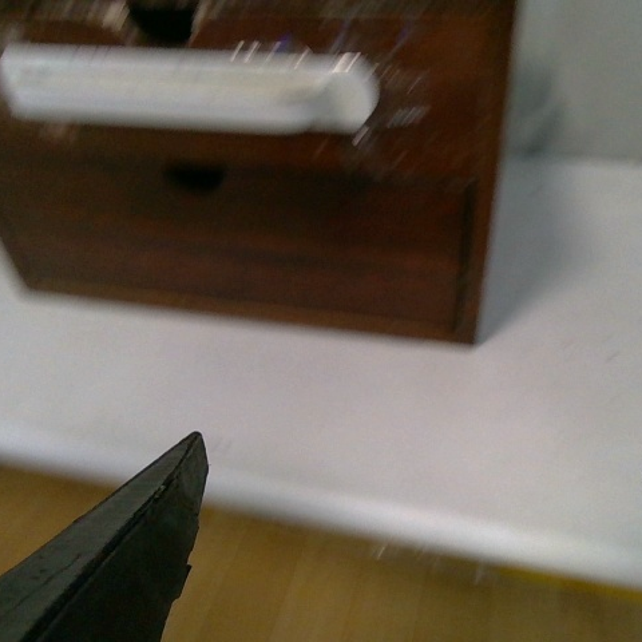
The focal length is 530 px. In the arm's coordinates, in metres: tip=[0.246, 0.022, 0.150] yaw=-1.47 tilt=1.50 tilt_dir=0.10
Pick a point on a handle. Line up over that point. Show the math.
Handle: pixel (185, 90)
Spot straight below the gripper: below the image
Offset right in the image ≈ -0.093 m
Offset up in the image ≈ 0.193 m
Image right, in the arm's axes = (cos(yaw), sin(yaw)) = (cos(-1.47), sin(-1.47)) = (0.101, -0.995)
Image up, in the arm's axes = (-sin(yaw), cos(yaw)) = (0.995, 0.101)
Move = offset right · image right + offset up · image up = -0.093 · (0.101, -0.995) + 0.193 · (0.995, 0.101) = (0.183, 0.112) m
Target = tip + move = (0.246, 0.022) + (0.183, 0.112) = (0.429, 0.134) m
Distance to move = √(0.183² + 0.112²) = 0.215 m
Already lined up (within 0.02 m)? 0.215 ≥ 0.02, so no
